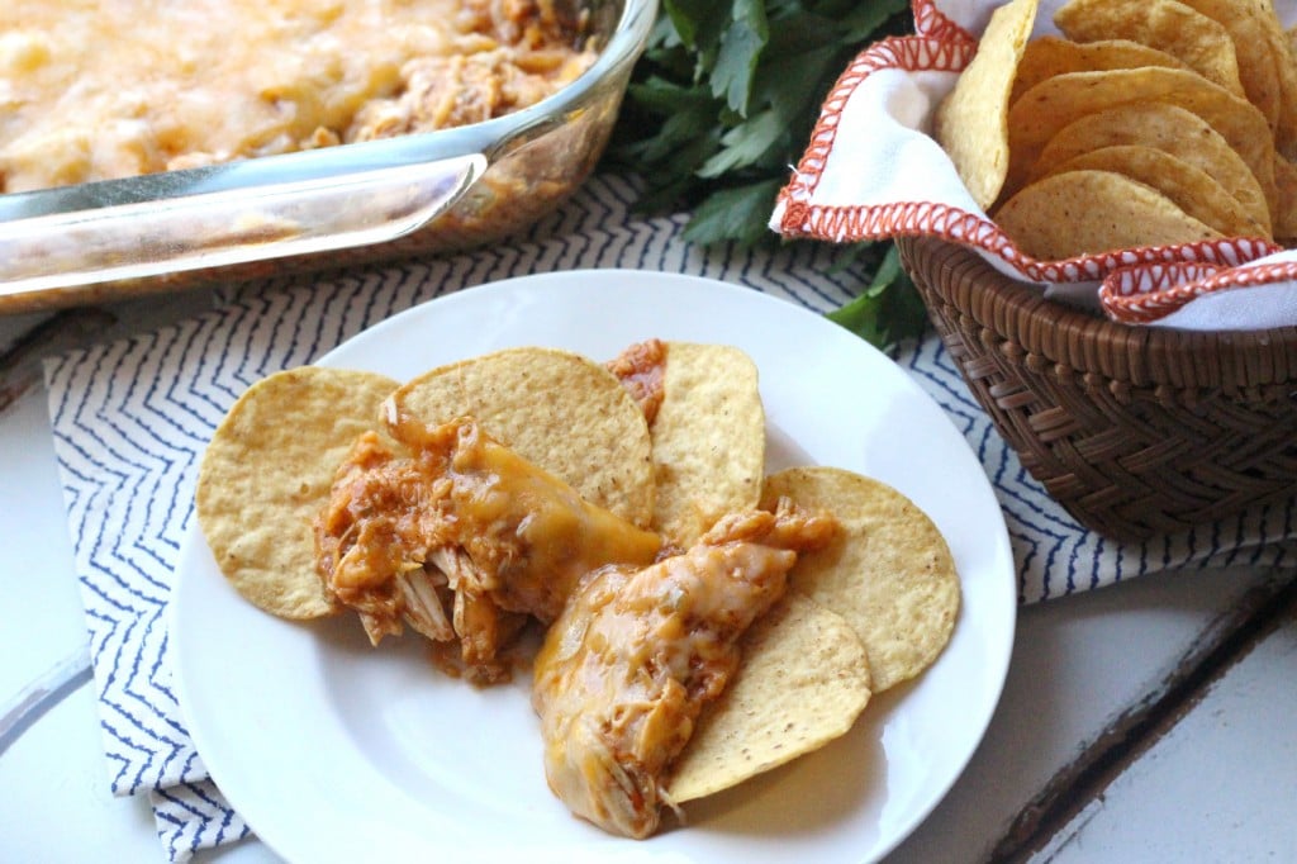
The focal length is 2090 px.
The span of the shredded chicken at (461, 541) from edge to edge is 6.2 cm.
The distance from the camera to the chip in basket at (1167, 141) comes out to 50.2 cm.
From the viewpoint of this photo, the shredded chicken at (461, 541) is 50.7 cm away.
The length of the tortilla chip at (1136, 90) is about 6.3 cm.
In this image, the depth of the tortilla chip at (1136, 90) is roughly 50.1 cm.
